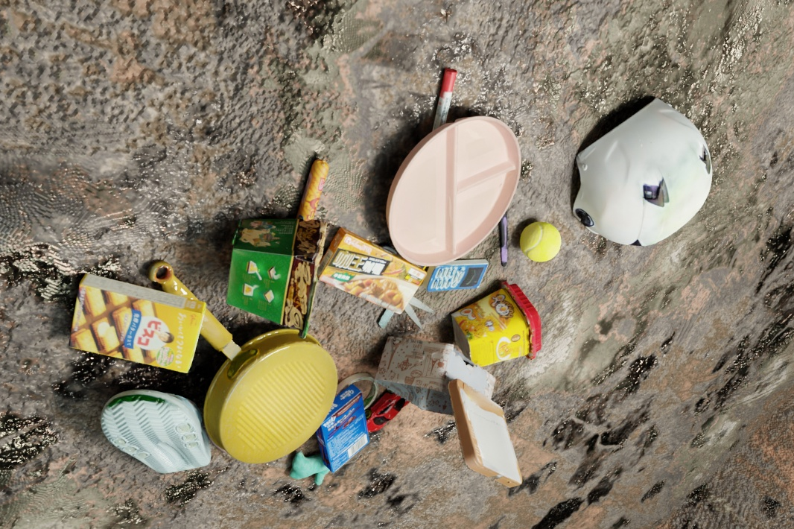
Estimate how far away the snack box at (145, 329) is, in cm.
79.3
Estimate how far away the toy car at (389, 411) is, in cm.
118.4
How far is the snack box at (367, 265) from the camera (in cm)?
96.3
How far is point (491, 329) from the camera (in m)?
1.095
